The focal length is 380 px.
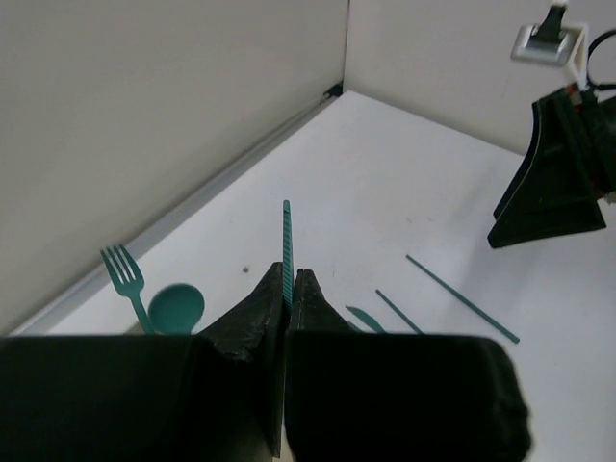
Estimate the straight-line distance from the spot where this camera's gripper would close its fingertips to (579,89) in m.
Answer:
0.274

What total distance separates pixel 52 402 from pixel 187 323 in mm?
275

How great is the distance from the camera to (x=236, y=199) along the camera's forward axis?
657 mm

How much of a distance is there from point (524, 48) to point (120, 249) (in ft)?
1.175

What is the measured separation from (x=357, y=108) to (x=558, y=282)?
523mm

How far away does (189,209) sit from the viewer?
25.55 inches

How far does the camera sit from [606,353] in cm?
48.9

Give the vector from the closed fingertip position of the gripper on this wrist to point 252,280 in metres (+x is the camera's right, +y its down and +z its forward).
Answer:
(-0.075, 0.051, 0.403)

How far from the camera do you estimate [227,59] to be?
0.592 meters

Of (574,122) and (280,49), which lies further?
(280,49)

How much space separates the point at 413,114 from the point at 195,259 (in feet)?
1.852

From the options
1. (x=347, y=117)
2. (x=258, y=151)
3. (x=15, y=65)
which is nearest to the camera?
(x=15, y=65)

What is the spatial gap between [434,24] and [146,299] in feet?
2.270

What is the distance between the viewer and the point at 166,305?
11.01 inches

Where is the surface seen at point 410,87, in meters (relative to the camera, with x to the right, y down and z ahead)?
(0.220, -0.316, 0.809)

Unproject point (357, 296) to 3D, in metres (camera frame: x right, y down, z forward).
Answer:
(0.070, 0.089, 0.537)

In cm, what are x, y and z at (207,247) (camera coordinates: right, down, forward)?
(-15.7, 2.1, 58.9)

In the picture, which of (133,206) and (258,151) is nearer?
(133,206)

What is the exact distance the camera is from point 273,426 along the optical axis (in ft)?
0.310

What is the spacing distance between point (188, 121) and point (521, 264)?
561 mm

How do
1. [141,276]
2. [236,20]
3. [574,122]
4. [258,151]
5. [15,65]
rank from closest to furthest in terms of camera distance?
[574,122], [141,276], [15,65], [236,20], [258,151]

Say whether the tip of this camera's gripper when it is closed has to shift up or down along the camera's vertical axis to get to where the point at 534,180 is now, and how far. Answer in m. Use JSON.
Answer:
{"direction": "up", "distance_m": 0.057}

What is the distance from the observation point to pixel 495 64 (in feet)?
2.228

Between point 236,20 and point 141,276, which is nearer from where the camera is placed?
point 141,276

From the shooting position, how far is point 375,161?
2.379 ft

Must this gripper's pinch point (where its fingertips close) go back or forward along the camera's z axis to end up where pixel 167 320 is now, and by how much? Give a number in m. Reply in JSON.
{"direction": "forward", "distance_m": 0.134}

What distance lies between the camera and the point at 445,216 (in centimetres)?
63.8
